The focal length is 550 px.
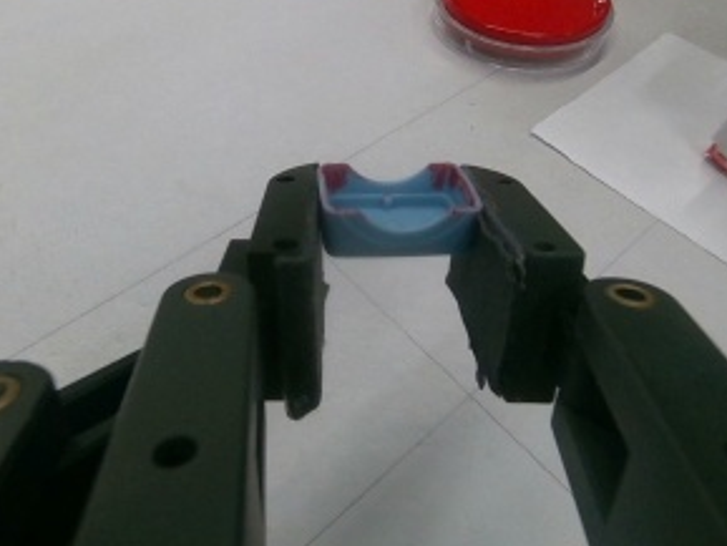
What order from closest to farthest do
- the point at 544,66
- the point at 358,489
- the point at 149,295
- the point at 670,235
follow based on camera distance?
the point at 358,489, the point at 149,295, the point at 670,235, the point at 544,66

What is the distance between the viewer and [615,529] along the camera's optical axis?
0.063 meters

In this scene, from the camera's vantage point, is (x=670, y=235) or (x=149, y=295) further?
(x=670, y=235)

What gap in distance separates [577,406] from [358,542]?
0.237ft

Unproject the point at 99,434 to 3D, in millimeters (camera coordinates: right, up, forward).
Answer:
(-31, -19, 64)

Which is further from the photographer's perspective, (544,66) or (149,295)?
(544,66)

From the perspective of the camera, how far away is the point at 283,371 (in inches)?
3.17

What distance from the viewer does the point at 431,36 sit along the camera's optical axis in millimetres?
248

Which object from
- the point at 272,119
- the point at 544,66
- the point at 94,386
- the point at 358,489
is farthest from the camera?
the point at 544,66

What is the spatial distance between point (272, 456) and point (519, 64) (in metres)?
0.190

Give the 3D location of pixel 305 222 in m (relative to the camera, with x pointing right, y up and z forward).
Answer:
(-0.009, 0.008, 0.084)

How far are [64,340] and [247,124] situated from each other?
104 millimetres

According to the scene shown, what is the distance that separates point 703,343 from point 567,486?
83mm

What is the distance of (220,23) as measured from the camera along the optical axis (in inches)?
9.77

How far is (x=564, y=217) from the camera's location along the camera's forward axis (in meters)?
0.186

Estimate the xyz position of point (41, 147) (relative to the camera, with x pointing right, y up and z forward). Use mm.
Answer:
(-120, 47, 197)

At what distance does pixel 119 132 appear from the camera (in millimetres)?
204

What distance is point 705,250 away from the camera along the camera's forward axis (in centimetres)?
18.0

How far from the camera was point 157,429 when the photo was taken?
0.052 metres

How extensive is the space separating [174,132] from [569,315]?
0.567ft

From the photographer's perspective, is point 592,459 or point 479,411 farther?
point 479,411

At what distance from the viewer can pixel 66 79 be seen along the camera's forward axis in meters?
0.221

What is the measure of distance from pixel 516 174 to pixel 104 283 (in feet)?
0.472
